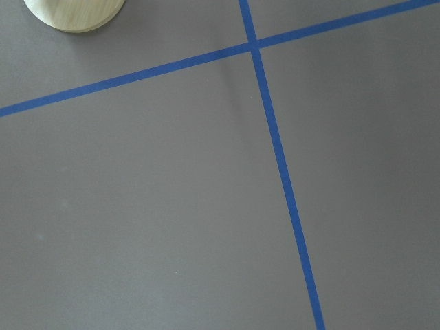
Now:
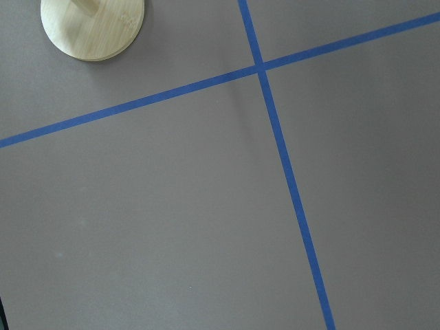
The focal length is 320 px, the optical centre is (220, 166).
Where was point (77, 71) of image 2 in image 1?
[58, 43]
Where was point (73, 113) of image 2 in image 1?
[53, 88]
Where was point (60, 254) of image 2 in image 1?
[41, 237]
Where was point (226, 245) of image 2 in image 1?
[213, 230]
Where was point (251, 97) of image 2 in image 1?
[244, 76]
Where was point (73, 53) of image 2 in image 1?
[53, 23]
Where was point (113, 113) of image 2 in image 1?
[97, 89]
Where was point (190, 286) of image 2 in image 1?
[175, 271]
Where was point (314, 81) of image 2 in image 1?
[310, 62]
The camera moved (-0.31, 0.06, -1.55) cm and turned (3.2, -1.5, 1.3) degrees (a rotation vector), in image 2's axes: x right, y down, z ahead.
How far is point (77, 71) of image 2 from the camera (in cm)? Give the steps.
Match in image 1: (58, 43)
Lens distortion: small
With the camera's turn undone = (58, 43) rotated by (-3.2, 1.5, -1.3) degrees = (69, 68)
Parallax in x = 69 - 77 = -8 px, too small to triangulate
Estimated depth ≈ 39.5 cm
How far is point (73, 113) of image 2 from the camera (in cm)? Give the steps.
Match in image 1: (53, 88)
Lens distortion: small
With the camera's turn undone = (53, 88) rotated by (-3.2, 1.5, -1.3) degrees = (64, 111)
Parallax in x = 64 - 73 = -9 px, too small to triangulate
Estimated depth ≈ 39.7 cm
